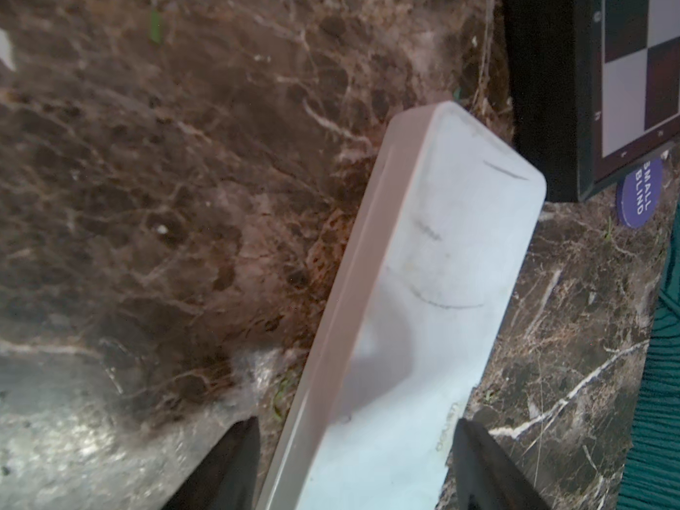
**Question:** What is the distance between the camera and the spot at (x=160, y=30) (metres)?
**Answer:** About 0.085m

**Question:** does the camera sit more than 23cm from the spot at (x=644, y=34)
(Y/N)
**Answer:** N

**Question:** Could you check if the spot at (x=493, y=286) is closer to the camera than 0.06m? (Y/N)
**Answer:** N

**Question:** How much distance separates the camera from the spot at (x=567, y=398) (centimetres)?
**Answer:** About 21.7cm

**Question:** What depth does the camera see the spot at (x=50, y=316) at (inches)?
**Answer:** About 3.4in

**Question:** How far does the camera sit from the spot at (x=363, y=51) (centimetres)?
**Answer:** About 10.9cm

